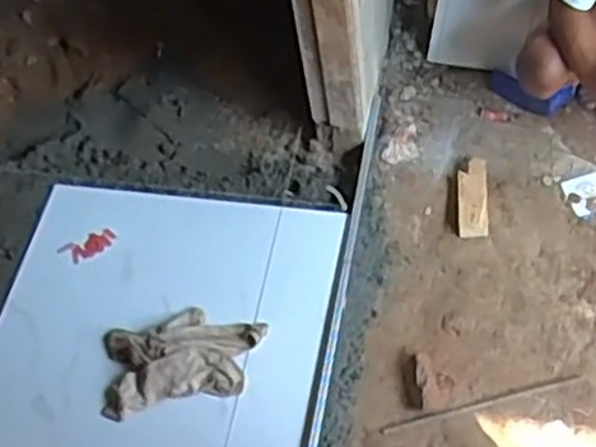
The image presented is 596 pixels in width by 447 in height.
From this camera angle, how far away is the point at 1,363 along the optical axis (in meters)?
1.540

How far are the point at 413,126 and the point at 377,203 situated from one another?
19.8cm

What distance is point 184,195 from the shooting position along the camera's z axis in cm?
169.4

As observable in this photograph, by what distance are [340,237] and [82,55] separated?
0.765 m

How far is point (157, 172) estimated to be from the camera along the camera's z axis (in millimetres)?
1767

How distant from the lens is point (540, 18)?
67.29 inches

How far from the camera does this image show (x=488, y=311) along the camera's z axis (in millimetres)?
1542

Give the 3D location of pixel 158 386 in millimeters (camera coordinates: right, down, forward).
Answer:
(-222, 271, 1485)

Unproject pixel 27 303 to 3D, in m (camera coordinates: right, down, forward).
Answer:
(-0.459, 0.139, 1.606)

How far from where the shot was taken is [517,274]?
156.2 centimetres

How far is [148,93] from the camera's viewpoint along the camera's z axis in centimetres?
188.8

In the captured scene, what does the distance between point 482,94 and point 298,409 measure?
2.599ft

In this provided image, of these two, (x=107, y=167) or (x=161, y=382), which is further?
(x=107, y=167)

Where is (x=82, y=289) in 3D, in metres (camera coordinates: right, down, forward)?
(-0.372, 0.117, 1.614)

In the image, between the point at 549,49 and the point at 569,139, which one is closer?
the point at 549,49

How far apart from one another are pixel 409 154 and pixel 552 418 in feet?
2.005

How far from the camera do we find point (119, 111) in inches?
73.82

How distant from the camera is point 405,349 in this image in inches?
61.25

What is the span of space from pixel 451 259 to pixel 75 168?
0.764 metres

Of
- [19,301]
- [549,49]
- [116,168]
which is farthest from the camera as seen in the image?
[116,168]

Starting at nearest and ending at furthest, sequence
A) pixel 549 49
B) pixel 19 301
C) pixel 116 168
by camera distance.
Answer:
pixel 549 49
pixel 19 301
pixel 116 168

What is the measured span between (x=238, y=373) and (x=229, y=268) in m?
0.209
